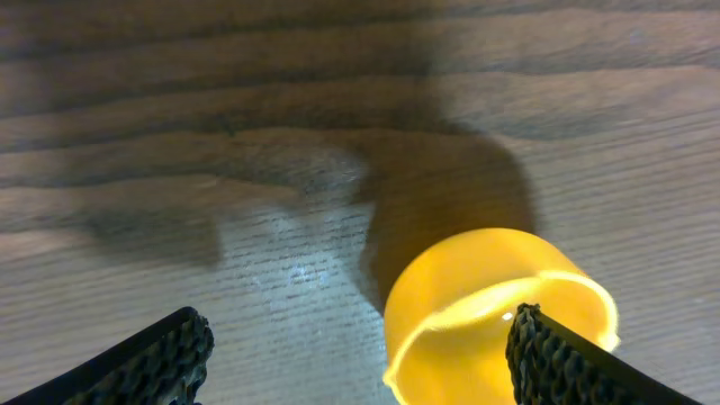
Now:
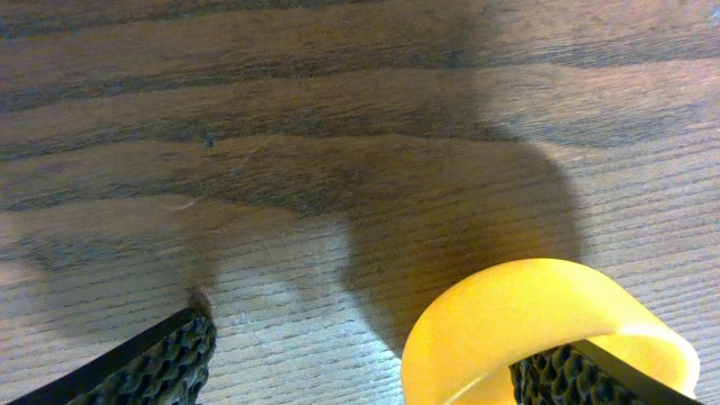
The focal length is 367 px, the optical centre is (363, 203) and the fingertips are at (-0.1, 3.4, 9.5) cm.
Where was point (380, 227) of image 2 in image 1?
[367, 203]
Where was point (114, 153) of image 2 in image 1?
[156, 141]
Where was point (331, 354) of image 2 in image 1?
[327, 313]
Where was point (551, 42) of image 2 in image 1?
[502, 55]
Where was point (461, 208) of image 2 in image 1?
[434, 188]
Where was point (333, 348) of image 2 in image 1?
[328, 307]
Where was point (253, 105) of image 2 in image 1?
[266, 103]
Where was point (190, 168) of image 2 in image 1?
[216, 153]
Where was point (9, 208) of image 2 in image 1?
[71, 185]
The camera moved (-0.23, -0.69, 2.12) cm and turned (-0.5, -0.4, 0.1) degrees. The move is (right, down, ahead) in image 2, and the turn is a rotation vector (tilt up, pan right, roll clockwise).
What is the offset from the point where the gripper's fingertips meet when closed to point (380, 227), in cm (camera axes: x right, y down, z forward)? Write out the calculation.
Same point in image 1: (367, 203)
Lens distortion: small
Without the rotation = (367, 203) rotated by (0.5, 0.4, -0.1) degrees = (370, 200)
Shift in y = 200 - 227 = -27 px
Pixels from centre = 200 - 203 = -3 px
Depth = (focal length · move down - pixels from centre · move ahead) / shift = (367 · (-0.69) - (-3) · 2.12) / (-27) = (-253.23 - (-6.36)) / (-27) = -246.87 / (-27) = 9.1 cm
Right of the camera = (x - centre x) · depth / focal length = (380 - 363) · 9.1 / 367 = 0.4 cm
Down from the camera = (y - centre y) · depth / focal length = (227 - 203) · 9.1 / 367 = 0.6 cm
Offset = (right, down, depth) - fingertips = (0.4, 0.6, 9.1) - (-0.1, 3.4, 9.5) = (0.5, -2.8, -0.4) cm
Between the fingers? no
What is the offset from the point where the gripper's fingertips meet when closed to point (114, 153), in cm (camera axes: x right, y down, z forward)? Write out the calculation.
Same point in image 1: (156, 141)
Lens distortion: small
Without the rotation = (156, 141) rotated by (0.5, 0.4, -0.1) degrees = (159, 138)
Shift in x = 159 - 114 = 45 px
Pixels from centre = 159 - 363 = -204 px
Depth = (focal length · move right - pixels from centre · move ahead) / shift = (367 · (-0.23) - (-204) · 2.12) / 45 = (-84.41 - (-432.48)) / 45 = 348.07 / 45 = 7.7 cm
Right of the camera = (x - centre x) · depth / focal length = (114 - 363) · 7.7 / 367 = -5.2 cm
Down from the camera = (y - centre y) · depth / focal length = (153 - 203) · 7.7 / 367 = -1.0 cm
Offset = (right, down, depth) - fingertips = (-5.2, -1.0, 7.7) - (-0.1, 3.4, 9.5) = (-5.1, -4.4, -1.8) cm
Between the fingers? no
